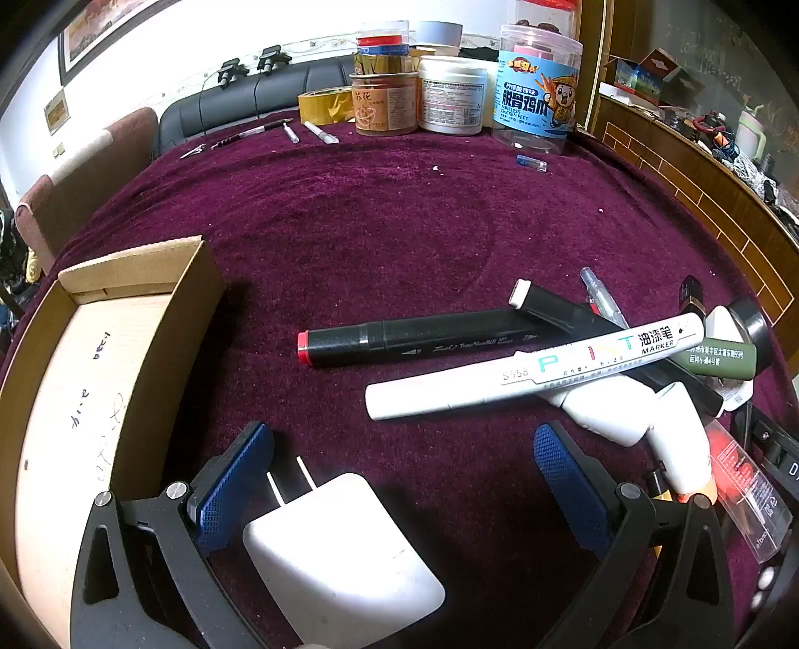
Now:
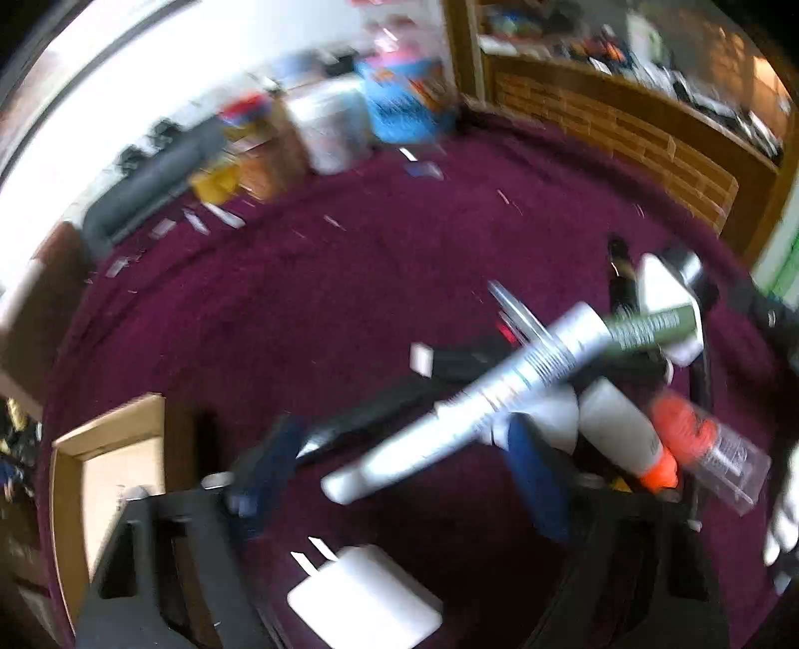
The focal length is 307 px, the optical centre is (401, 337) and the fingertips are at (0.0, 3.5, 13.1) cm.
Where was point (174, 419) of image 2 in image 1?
[203, 269]
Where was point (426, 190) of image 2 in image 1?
[530, 175]
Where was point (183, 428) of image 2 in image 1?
[209, 283]
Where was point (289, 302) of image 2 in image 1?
[370, 213]
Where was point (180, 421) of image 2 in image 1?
[210, 271]
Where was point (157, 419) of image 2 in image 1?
[183, 269]
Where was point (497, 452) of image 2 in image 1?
[561, 419]
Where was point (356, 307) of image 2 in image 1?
[438, 239]
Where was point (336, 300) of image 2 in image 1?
[419, 227]
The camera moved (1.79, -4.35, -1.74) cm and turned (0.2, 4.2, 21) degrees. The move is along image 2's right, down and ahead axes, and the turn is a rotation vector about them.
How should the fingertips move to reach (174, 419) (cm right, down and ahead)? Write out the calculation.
Match in image 1: (203, 269)
Lens distortion: too large to triangulate
Estimated depth ≈ 14.5 cm
Right of the camera ≈ -13.9 cm
Down from the camera ≈ 5.0 cm
From the fingertips = (right, down, depth) − fingertips = (-13.9, 5.0, 14.5) − (0.0, 3.5, 13.1) = (-13.9, 1.5, 1.4) cm
If I closed now, would that point be between the fingertips? no
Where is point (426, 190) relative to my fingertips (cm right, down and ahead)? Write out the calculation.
Match in image 1: (530, 175)
Lens distortion: too large to triangulate
Estimated depth ≈ 27.0 cm
Right of the camera ≈ 2.4 cm
Down from the camera ≈ -14.1 cm
From the fingertips = (right, down, depth) − fingertips = (2.4, -14.1, 27.0) − (0.0, 3.5, 13.1) = (2.4, -17.6, 13.9) cm
If I closed now, would that point be between the fingertips? no
